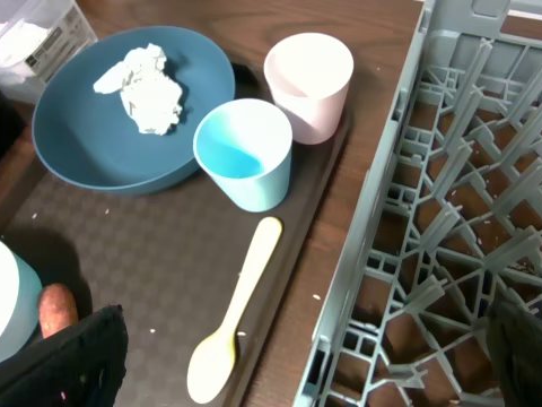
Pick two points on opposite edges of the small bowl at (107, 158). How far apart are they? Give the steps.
Physical span ≈ 19.1 cm
Edge pixels: (91, 188), (172, 27)
Apparent span = √((172 − 91)² + (188 − 27)²) = 180 px
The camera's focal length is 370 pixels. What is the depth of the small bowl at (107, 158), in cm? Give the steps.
Distance = focal length × physical span / apparent span = 370 × 19.1 / 180 = 39.3 cm
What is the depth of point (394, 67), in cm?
41.2
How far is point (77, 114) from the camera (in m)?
0.389
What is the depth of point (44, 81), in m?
0.395
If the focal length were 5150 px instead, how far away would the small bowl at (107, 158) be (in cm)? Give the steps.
Distance = focal length × physical span / apparent span = 5150 × 19.1 / 180 = 546.5 cm
